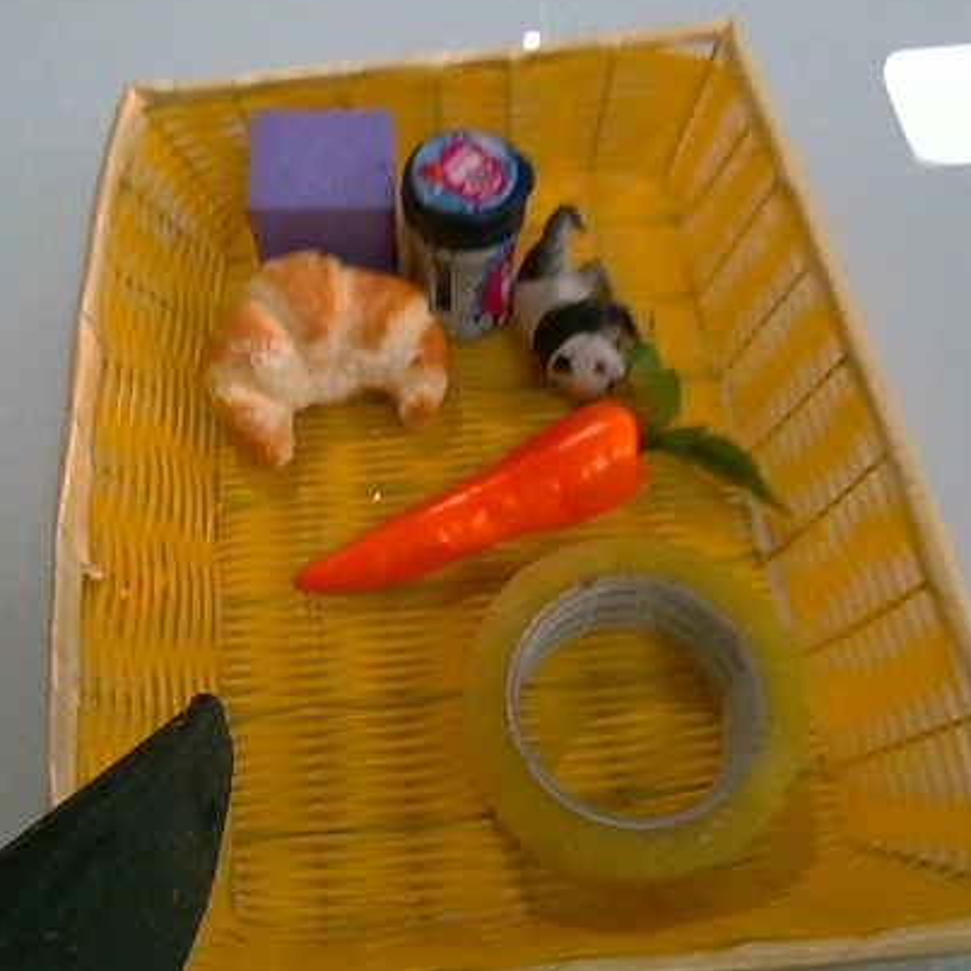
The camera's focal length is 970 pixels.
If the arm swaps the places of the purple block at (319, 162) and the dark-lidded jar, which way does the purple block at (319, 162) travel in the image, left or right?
right
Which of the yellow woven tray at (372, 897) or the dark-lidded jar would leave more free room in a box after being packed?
the dark-lidded jar
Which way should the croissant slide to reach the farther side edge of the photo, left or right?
right
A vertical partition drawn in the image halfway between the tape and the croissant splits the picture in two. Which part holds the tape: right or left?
right
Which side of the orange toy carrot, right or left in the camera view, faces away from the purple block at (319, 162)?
right
